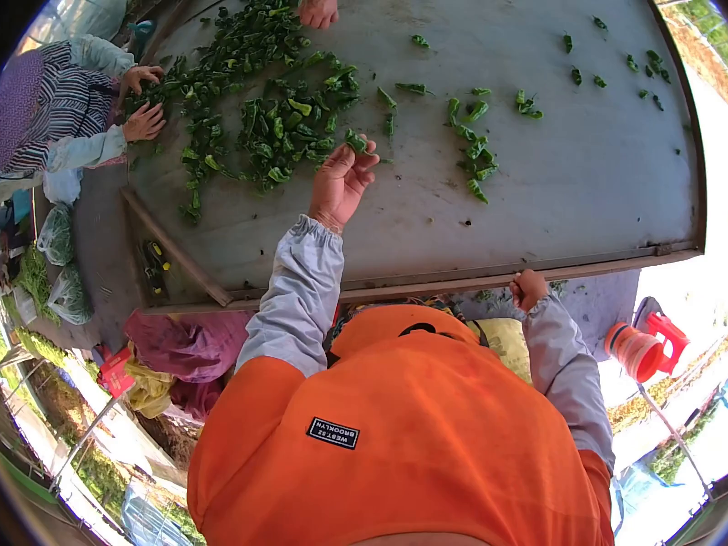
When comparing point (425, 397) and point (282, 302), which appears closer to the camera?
point (425, 397)

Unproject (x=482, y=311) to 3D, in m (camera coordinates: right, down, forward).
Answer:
(0.637, 0.210, 1.399)

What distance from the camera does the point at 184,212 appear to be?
64.7cm

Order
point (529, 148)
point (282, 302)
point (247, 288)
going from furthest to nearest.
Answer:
point (247, 288), point (529, 148), point (282, 302)

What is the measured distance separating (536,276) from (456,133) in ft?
1.08

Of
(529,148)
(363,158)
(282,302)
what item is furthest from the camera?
(529,148)

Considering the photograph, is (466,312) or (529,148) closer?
(529,148)

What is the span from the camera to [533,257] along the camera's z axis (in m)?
0.55

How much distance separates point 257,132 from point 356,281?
41.5cm

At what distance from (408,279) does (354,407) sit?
0.41 metres

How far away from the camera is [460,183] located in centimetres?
52.3

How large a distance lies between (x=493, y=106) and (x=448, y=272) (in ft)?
1.26

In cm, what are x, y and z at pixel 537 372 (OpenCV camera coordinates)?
(26.3, 15.3, 34.7)

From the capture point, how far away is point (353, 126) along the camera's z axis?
52.7cm

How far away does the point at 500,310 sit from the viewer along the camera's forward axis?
1407mm

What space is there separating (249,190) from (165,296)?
476mm

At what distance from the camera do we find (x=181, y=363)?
1.06 m

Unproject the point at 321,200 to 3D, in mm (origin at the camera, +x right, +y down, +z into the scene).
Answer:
(-65, -109, 412)

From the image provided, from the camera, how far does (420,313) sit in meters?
0.51

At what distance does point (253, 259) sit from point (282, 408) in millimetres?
502

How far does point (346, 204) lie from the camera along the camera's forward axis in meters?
0.44

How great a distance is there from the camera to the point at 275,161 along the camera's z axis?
0.55m
